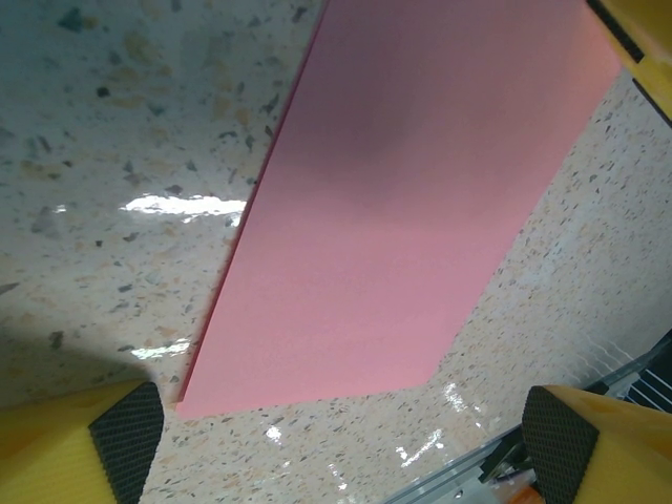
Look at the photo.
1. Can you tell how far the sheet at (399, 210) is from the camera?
4.0 inches.
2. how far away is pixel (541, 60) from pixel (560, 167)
1.8 inches.
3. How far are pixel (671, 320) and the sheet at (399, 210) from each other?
21.0 inches.
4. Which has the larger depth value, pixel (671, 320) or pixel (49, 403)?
Pixel (671, 320).
